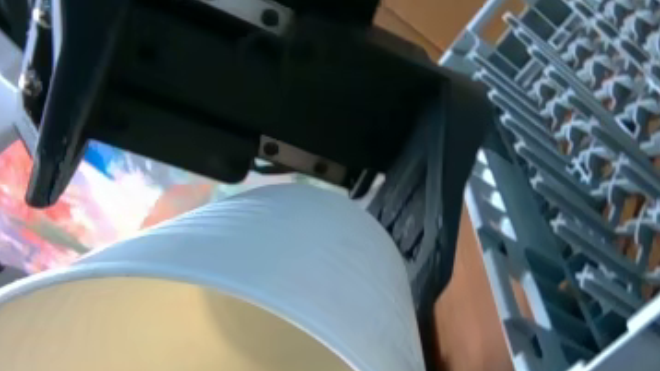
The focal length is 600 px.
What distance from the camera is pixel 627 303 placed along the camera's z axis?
1.032 feet

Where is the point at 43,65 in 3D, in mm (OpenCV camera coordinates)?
(-77, -32, 177)

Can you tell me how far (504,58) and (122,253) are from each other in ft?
2.071

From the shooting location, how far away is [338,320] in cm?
8.1

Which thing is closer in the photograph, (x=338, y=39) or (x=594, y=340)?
(x=338, y=39)

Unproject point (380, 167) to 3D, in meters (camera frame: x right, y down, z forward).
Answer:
(0.019, -0.006, 0.212)

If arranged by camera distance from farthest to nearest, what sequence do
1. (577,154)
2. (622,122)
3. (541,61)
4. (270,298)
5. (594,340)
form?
1. (541,61)
2. (577,154)
3. (622,122)
4. (594,340)
5. (270,298)

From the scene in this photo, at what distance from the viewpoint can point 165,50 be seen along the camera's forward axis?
0.196m

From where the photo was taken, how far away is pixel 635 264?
379 millimetres

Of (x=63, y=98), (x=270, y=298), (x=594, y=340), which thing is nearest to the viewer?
(x=270, y=298)

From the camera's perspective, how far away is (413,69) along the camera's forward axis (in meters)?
0.193

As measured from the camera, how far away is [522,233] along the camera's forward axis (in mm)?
449

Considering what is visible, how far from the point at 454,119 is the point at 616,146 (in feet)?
1.044

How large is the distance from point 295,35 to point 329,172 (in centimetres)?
5.1

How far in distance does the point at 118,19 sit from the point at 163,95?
1.78 inches

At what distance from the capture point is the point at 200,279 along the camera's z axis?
0.079m

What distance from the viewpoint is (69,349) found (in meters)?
0.116

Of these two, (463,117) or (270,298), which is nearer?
(270,298)

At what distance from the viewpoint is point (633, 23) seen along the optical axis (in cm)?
51.2

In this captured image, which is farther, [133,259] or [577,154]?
[577,154]

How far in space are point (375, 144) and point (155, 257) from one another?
133 millimetres

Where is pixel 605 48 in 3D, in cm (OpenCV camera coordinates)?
(25.9, -12.9, 53.8)

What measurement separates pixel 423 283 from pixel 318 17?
0.089 meters
